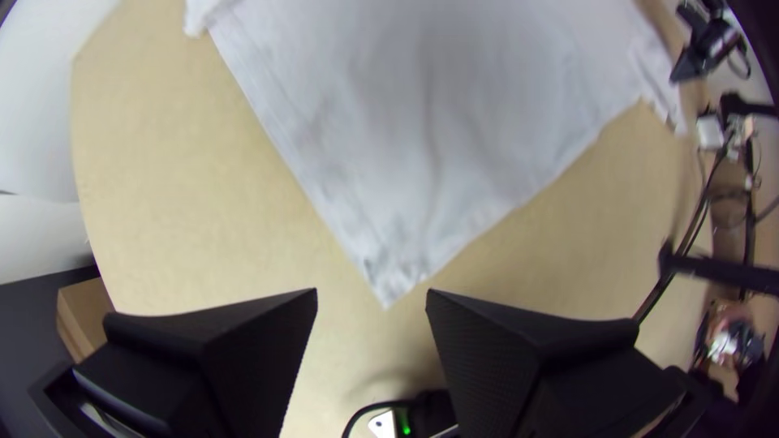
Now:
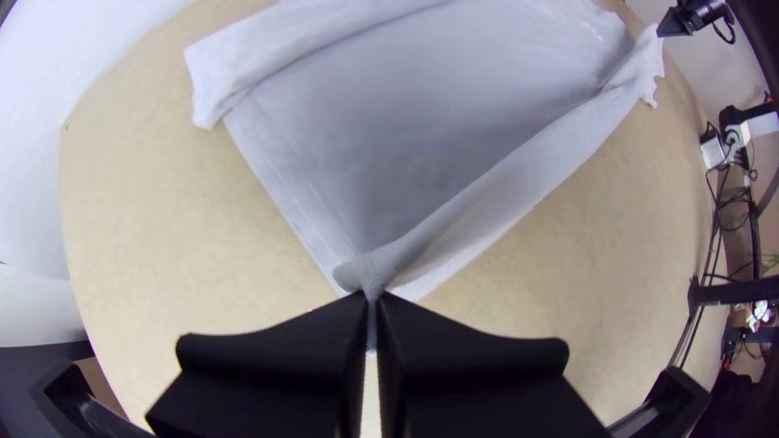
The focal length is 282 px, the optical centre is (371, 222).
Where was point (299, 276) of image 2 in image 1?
[248, 140]
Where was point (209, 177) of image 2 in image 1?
[193, 73]
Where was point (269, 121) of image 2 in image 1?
[244, 28]
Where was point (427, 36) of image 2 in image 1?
out of view
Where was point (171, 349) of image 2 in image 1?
[146, 213]
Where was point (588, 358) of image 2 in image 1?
[525, 266]
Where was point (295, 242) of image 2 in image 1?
[249, 114]
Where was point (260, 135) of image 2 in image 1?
[235, 39]
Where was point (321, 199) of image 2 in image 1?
[273, 82]
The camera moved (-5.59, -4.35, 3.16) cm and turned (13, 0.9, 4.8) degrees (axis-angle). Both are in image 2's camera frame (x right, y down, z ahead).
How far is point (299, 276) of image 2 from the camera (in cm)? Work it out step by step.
In image 1: (248, 140)
Lens distortion: too large to triangulate
Estimated depth ≈ 17.2 cm
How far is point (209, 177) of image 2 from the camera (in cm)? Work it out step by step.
In image 1: (193, 73)
Lens distortion: too large to triangulate
Estimated depth ≈ 18.4 cm
